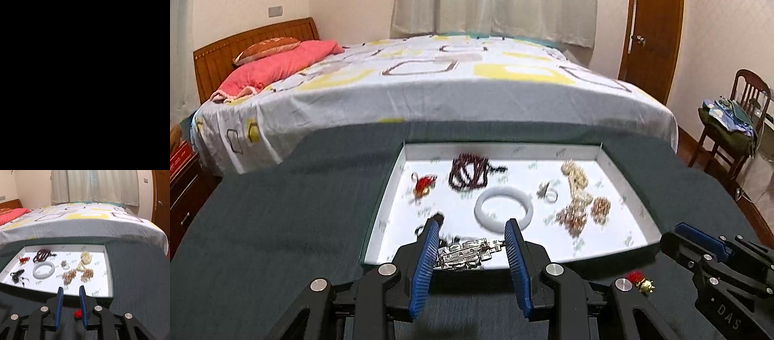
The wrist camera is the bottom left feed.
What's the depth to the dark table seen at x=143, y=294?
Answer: 0.201 m
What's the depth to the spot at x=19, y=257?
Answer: 0.328 m
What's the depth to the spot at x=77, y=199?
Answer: 1.624 m
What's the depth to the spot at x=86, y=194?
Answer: 1.549 m
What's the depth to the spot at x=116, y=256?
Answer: 0.346 m
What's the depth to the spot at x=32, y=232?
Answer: 0.548 m
